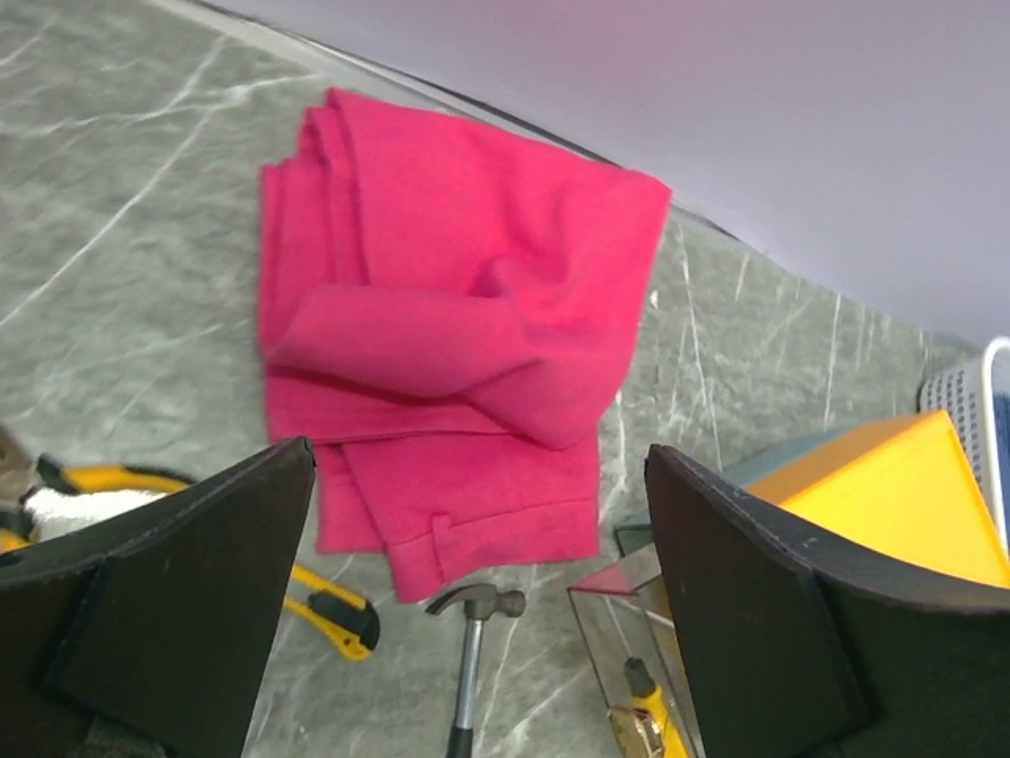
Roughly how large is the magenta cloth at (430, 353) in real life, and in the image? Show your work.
Physical span ≈ 31.4 cm
Edges: (389, 557), (478, 124)
Span in pixels = √((478 − 389)² + (557 − 124)²) = 442 px
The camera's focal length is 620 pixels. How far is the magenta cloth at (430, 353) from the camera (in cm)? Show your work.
Distance from the camera = focal length × physical span ÷ span in pixels = 620 × 31.4 ÷ 442 = 44.0 cm
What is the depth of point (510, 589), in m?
0.42
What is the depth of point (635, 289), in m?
0.48
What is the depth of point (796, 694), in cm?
7.5
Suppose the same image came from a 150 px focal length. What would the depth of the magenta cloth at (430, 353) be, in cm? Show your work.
Distance from the camera = focal length × physical span ÷ span in pixels = 150 × 31.4 ÷ 442 = 10.7 cm
